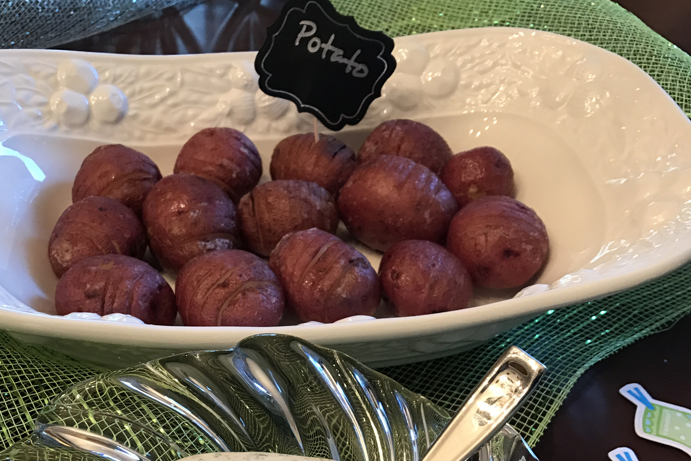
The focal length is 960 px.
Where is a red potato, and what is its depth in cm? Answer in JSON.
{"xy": [395, 203], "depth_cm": 49.6}
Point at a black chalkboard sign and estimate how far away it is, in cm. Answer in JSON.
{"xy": [324, 61], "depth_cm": 50.6}
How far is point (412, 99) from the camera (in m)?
0.562
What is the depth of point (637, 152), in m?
0.498
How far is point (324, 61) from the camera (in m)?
0.506
